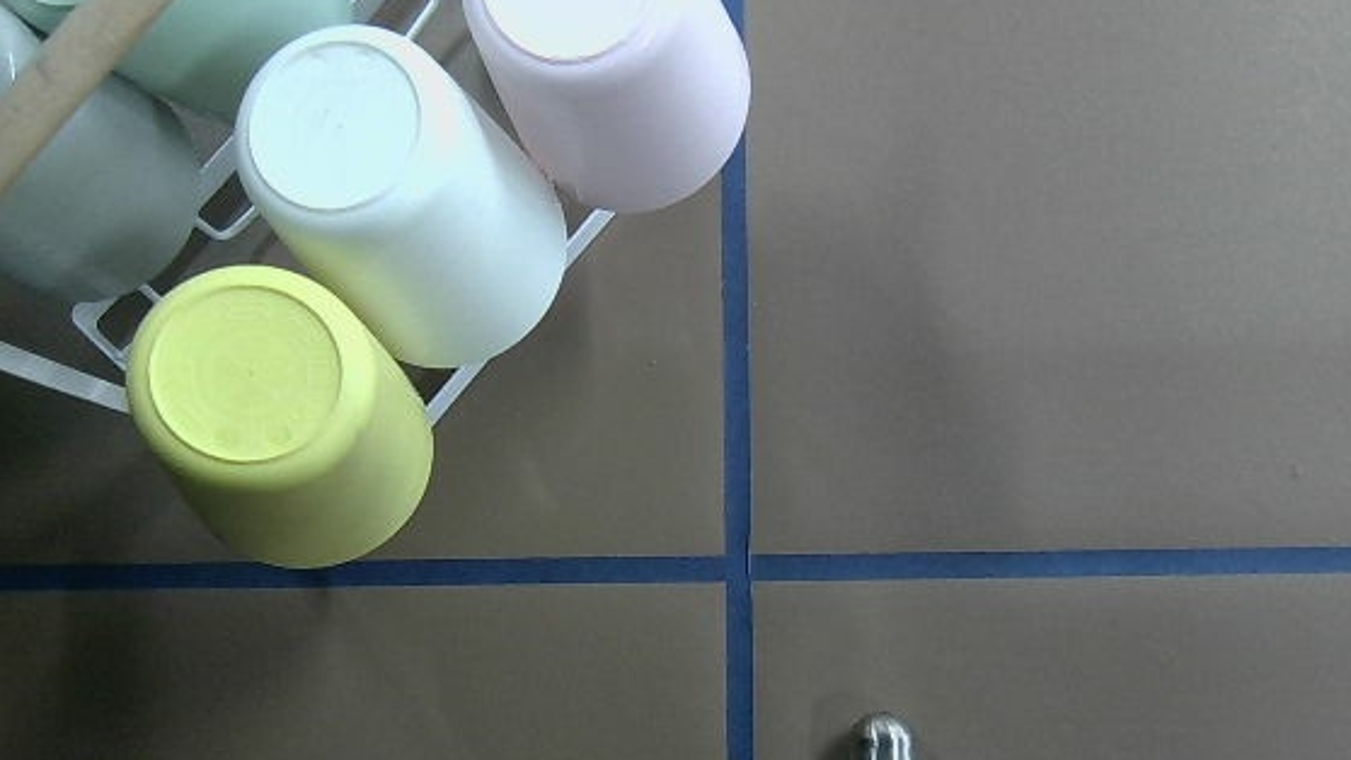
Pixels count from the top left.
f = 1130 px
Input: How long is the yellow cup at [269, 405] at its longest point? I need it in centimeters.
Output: 9.0
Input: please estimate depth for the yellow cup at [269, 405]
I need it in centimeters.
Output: 26.7
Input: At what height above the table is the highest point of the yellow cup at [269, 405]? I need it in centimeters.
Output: 16.1
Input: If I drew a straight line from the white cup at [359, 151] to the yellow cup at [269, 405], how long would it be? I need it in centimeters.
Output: 6.5
